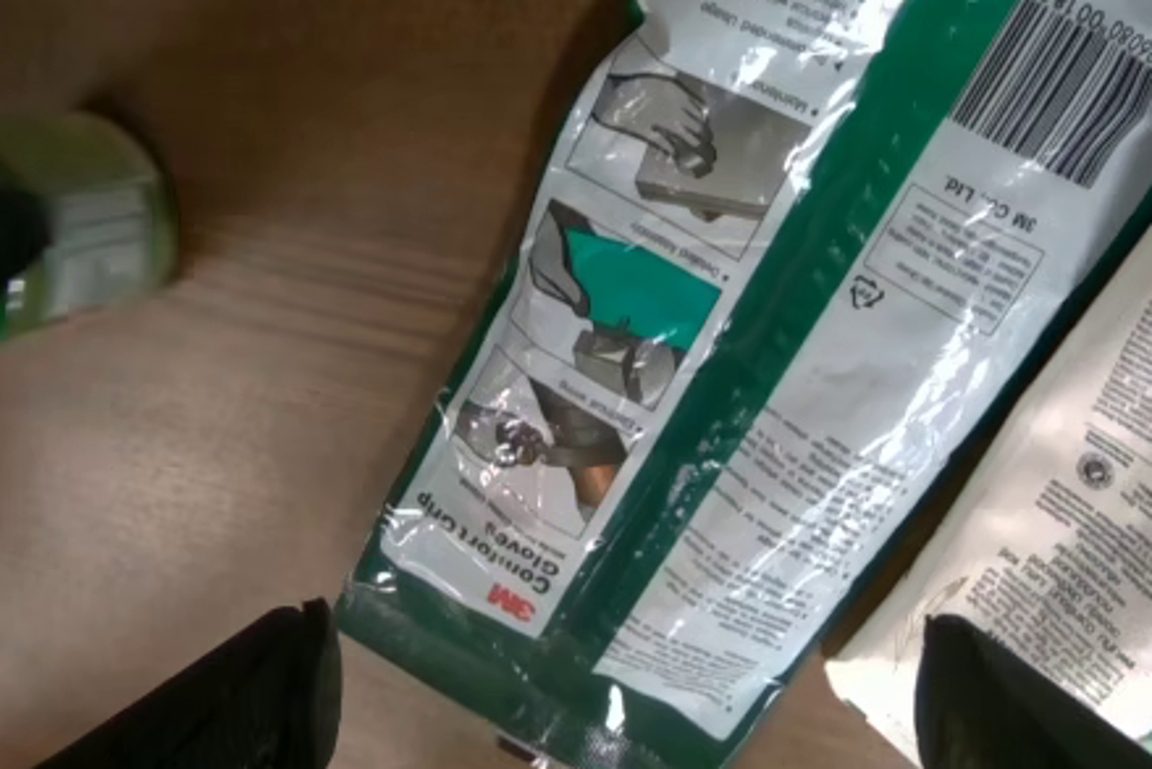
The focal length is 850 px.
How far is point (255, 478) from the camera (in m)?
0.32
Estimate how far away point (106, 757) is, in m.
0.06
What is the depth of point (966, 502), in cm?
21.3
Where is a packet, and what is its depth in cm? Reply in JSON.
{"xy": [919, 87], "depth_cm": 18.9}
